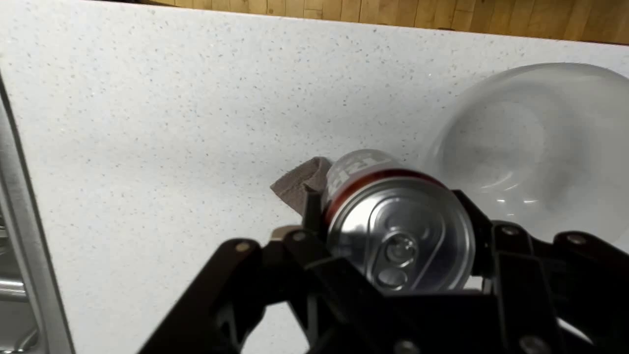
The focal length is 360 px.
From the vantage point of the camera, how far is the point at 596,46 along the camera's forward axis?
34.9cm

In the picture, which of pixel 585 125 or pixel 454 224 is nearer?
pixel 454 224

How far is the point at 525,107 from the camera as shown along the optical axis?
1.196ft

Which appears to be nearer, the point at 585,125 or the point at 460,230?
the point at 460,230

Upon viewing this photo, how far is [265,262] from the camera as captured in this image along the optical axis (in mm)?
118

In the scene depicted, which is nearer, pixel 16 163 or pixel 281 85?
pixel 281 85

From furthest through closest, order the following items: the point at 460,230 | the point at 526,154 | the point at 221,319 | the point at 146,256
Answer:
1. the point at 146,256
2. the point at 526,154
3. the point at 460,230
4. the point at 221,319

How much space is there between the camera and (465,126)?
37.7 cm

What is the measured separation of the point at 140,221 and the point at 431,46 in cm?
38.6

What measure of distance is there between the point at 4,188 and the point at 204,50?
0.288 metres

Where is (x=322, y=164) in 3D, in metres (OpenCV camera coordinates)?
(0.006, -0.014, 0.387)

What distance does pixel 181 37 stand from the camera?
0.356 meters

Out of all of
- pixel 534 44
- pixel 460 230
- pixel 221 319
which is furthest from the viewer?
pixel 534 44

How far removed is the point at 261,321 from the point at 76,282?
255 mm

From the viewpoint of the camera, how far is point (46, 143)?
1.332 ft

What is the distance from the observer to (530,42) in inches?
13.68

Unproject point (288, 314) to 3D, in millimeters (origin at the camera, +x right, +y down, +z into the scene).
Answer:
(-38, 188, 492)

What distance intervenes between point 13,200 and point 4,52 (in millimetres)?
170

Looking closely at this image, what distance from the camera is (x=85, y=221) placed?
0.447m

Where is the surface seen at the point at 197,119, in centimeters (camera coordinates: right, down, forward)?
(-12.9, -6.3, 39.0)

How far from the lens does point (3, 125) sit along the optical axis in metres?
0.391

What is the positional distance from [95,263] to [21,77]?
238 mm

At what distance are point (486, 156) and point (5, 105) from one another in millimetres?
516
